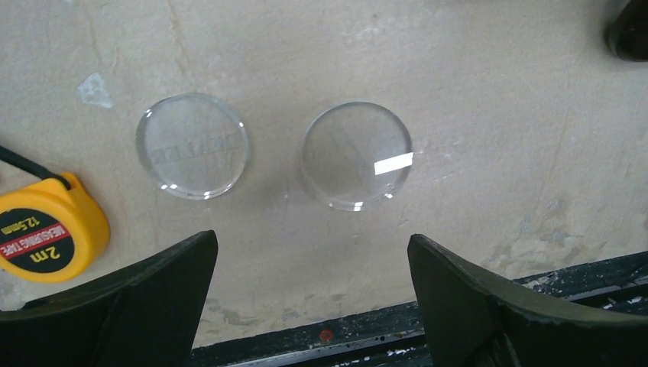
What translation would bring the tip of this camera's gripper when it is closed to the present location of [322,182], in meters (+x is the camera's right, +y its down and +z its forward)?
(0.004, -0.026, 0.047)

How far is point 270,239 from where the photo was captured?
0.683 feet

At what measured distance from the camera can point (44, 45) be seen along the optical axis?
160mm

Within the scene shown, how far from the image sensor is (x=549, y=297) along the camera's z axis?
0.080 metres

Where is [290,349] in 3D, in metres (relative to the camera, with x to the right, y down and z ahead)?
(-0.028, 0.123, 0.245)

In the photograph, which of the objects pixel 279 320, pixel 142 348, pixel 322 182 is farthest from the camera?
pixel 279 320

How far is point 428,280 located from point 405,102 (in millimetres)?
103

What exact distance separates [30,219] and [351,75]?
0.184 metres

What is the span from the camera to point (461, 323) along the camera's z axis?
90 mm

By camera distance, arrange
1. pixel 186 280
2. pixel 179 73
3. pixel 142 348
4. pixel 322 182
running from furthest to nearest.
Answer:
pixel 322 182 → pixel 179 73 → pixel 186 280 → pixel 142 348

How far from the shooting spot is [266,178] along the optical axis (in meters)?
0.193

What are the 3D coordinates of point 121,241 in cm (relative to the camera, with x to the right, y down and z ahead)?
(-12.8, 3.5, 20.1)

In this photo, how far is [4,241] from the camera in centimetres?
17.3

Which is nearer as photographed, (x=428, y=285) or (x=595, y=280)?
(x=428, y=285)

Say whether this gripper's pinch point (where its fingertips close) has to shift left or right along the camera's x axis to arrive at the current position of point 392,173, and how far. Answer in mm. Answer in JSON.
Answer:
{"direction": "right", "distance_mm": 46}

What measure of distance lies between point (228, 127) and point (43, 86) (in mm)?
94

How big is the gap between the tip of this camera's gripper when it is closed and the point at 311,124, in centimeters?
6.7

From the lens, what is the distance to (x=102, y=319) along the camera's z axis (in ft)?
0.236

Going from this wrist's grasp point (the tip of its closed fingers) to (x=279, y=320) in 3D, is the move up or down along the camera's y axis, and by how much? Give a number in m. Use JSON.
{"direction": "down", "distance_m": 0.071}

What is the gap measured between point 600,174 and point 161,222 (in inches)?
10.89

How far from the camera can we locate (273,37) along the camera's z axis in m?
0.166

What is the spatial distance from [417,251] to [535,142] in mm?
121

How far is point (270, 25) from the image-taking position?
0.539 ft

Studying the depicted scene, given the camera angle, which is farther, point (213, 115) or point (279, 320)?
point (279, 320)

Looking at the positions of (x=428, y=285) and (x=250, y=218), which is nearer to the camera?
(x=428, y=285)

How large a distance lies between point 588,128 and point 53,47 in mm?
296

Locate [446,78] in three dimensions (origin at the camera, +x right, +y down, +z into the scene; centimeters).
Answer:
(6.5, -5.8, 18.0)
